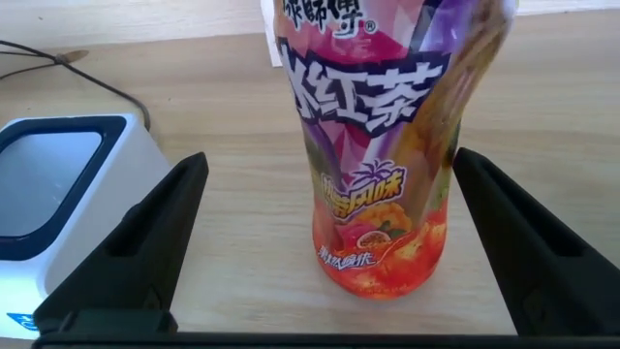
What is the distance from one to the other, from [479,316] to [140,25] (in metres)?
0.469

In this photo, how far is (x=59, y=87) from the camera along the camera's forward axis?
36.3 centimetres

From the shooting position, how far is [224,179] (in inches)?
8.21

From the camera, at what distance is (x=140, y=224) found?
0.085 metres

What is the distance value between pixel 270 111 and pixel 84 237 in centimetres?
15.4

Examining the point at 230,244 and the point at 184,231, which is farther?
the point at 230,244

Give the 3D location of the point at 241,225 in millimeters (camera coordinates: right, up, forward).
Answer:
(-40, -30, 184)

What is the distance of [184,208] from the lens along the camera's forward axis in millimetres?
97

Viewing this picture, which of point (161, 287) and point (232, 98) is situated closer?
point (161, 287)

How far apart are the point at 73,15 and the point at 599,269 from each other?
0.559 meters

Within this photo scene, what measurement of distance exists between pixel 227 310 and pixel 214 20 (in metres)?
0.350

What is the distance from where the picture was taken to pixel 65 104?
33.7 centimetres

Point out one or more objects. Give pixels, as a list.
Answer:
- bottle (382,166)

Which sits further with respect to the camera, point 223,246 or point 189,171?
point 223,246

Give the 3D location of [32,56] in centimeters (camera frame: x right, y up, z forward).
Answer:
(-39.0, 16.5, 44.0)

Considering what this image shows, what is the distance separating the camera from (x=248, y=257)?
171mm

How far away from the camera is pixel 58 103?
34.1 cm

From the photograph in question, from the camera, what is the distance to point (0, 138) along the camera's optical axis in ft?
0.591
